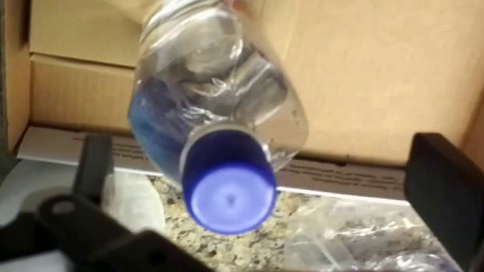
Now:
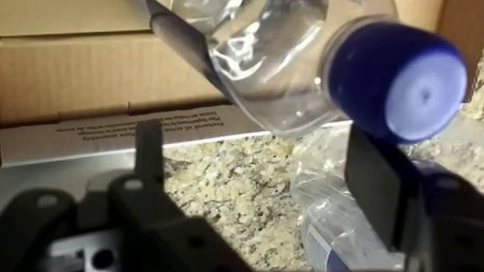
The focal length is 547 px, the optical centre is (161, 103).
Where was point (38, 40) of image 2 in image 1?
[63, 61]
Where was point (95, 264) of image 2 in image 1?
on the gripper
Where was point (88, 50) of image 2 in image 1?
[113, 76]
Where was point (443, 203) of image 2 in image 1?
on the gripper
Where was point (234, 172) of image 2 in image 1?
hidden
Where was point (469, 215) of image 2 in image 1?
on the gripper
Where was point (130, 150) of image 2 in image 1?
[126, 169]
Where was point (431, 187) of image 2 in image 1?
on the gripper
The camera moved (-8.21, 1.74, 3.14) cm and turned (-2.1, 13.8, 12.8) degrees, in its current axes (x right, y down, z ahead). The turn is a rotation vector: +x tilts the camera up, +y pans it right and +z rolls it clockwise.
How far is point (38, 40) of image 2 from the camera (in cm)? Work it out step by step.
Match in image 1: (63, 61)
Lens distortion: small
Without the rotation = (63, 61) rotated by (2.1, -13.8, -12.8) degrees = (-92, 77)
Disparity in x = -92 − 38 = -130 px
Pixels from centre = -92 − 161 = -253 px
Depth = (focal length × move right − pixels from centre × move ahead) / disparity = (547 × (-8.21) − (-253) × 3.14) / (-130) = (-4490.87 − (-794.42)) / (-130) = -3696.45 / (-130) = 28.4 cm
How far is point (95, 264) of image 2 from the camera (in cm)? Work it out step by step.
Match in image 1: it moves with the camera, so can't triangulate
Depth by eye ≈ 11.7 cm
